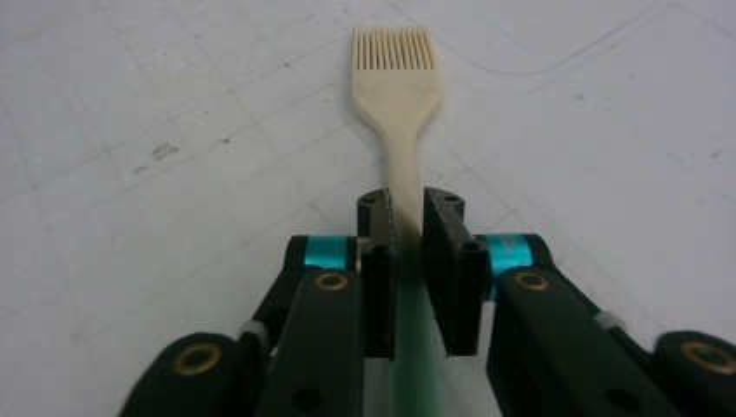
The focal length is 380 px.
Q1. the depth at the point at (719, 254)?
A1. Roughly 10.9 centimeters.

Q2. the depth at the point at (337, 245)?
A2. Roughly 7.8 centimeters.

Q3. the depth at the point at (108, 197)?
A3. Roughly 11.9 centimeters.

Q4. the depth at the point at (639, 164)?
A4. Roughly 12.4 centimeters.

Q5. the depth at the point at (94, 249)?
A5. Roughly 11.1 centimeters.

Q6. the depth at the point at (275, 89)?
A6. Roughly 14.0 centimeters.

